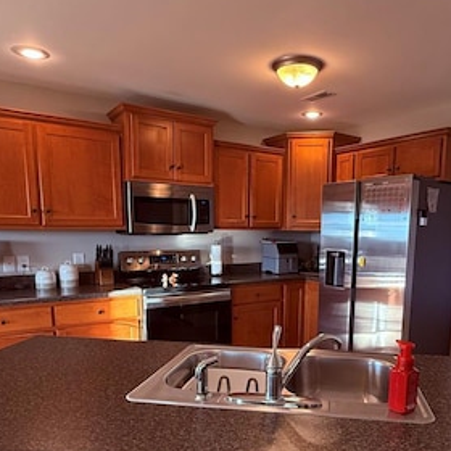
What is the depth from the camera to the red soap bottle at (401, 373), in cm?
105.4
